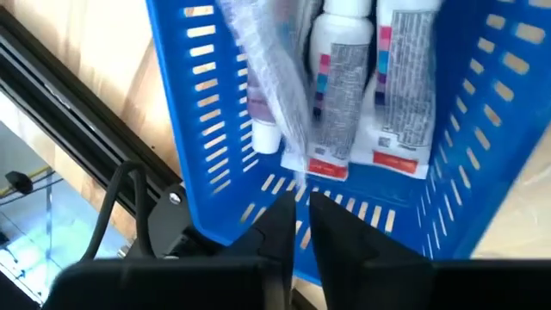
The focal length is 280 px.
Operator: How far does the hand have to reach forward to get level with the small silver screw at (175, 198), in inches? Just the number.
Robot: 3.7
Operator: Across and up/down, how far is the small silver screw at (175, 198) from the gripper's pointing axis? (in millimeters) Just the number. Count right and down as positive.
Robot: (-89, 47)
